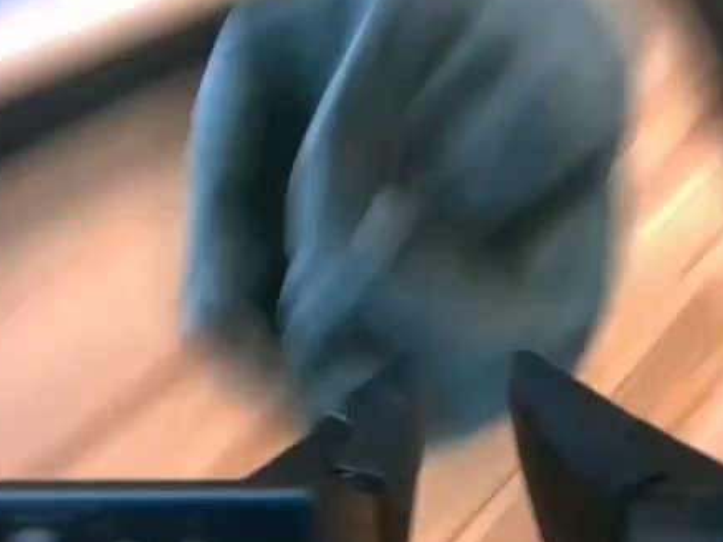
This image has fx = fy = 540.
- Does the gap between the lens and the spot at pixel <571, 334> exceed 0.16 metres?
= Yes.
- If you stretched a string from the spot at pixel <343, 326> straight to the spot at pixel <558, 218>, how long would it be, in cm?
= 8.8
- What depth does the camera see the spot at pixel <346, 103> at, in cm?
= 16.1
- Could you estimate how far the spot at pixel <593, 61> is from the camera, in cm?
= 18.2
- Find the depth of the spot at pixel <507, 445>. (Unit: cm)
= 25.5
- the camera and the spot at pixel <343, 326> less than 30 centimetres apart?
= Yes.
